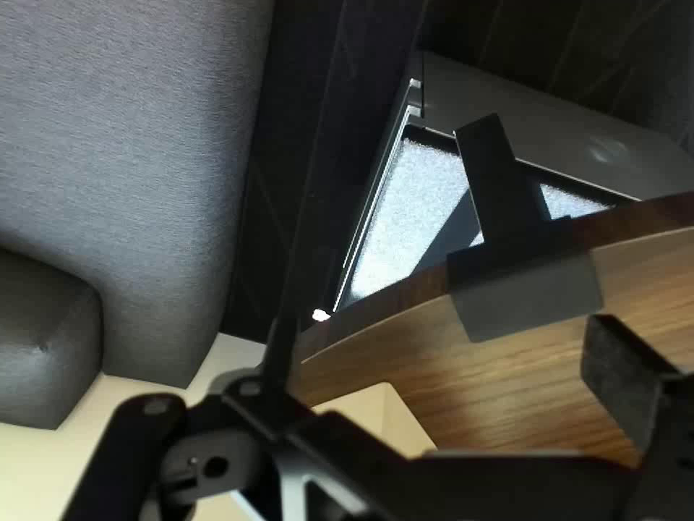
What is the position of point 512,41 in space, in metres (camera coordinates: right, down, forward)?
(0.327, -0.431, 1.050)

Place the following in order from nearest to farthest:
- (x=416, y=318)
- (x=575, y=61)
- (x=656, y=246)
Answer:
(x=656, y=246)
(x=416, y=318)
(x=575, y=61)

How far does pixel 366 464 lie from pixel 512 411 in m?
0.160

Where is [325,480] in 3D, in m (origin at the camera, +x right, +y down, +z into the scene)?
(-0.003, 0.035, 0.085)

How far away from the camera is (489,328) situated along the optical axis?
202mm

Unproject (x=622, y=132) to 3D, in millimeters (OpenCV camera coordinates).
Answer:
(526, -245, 1017)

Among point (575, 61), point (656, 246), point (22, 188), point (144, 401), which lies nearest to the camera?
point (144, 401)

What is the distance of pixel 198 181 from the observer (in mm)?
885

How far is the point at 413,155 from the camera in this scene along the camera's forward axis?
0.819 metres

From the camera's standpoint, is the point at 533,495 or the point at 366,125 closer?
the point at 533,495

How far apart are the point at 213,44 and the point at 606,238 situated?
2.343ft

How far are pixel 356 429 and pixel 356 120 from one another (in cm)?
108.1

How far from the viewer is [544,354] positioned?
20.8 centimetres

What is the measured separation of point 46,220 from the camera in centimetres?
95.0

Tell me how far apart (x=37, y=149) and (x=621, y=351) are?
95.7cm

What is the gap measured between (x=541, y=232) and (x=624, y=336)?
2.51 inches

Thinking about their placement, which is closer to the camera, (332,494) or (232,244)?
(332,494)

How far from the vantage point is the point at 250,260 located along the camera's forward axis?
4.422 feet

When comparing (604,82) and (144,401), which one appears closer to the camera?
(144,401)

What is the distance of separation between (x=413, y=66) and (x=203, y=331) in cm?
67.4

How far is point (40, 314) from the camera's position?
0.944m

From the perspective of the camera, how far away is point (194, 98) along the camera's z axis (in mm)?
800

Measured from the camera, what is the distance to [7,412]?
101.1 cm
